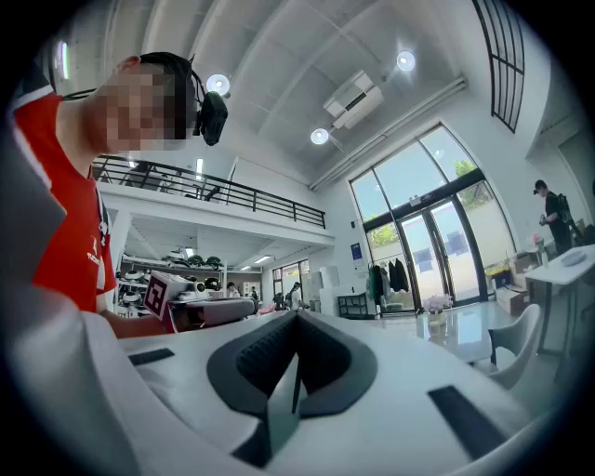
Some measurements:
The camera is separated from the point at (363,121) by 126 in.
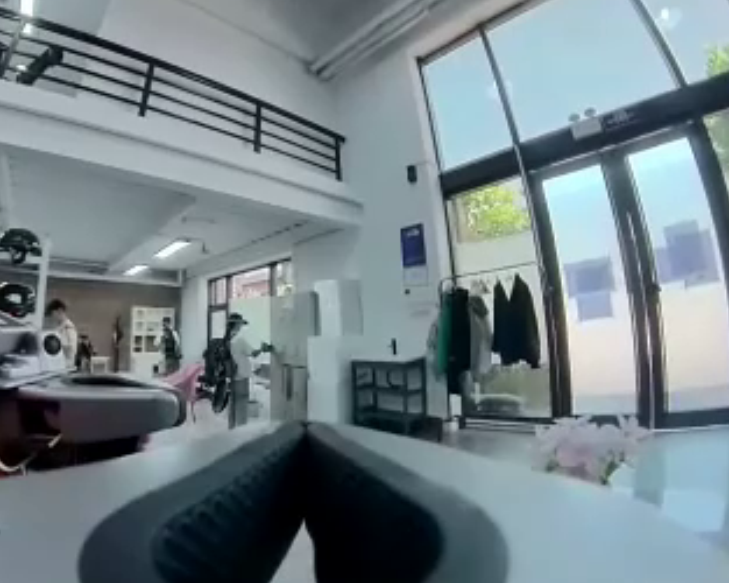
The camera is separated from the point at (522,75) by 114 in.
